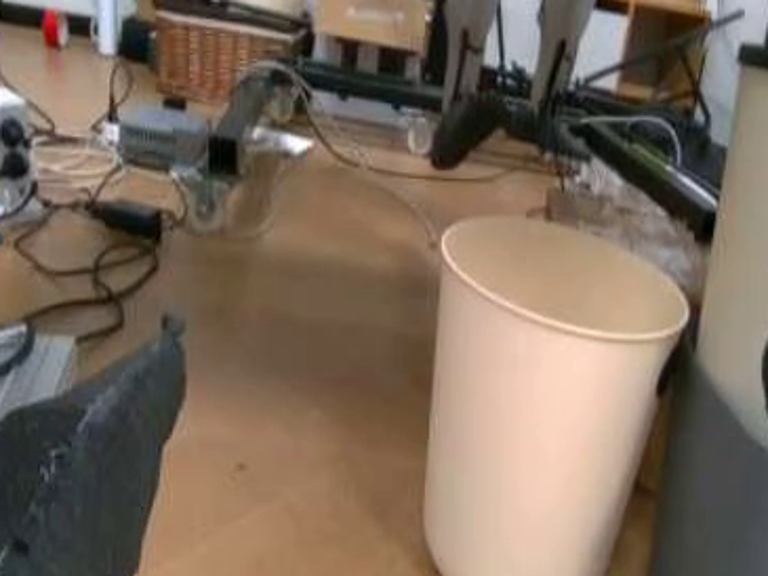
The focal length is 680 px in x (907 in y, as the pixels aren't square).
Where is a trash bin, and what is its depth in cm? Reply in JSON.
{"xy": [564, 354], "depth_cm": 53.3}
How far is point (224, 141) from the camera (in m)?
1.208
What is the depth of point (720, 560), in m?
0.524
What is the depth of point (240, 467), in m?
0.778
